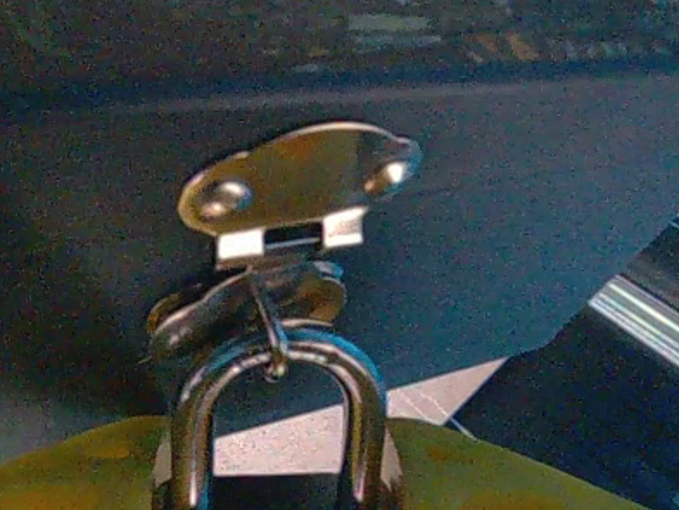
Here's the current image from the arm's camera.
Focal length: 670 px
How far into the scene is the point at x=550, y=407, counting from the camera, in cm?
The point at x=550, y=407 sits about 85.1 centimetres away.
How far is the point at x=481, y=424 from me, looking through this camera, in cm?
Close to 85.4 centimetres.
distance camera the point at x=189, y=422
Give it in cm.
I'd estimate 7.4 centimetres.
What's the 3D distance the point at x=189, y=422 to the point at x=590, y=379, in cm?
85.7 centimetres or so.
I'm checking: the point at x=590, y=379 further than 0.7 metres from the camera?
Yes
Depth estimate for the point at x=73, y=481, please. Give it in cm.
Somewhere near 7.1 centimetres.
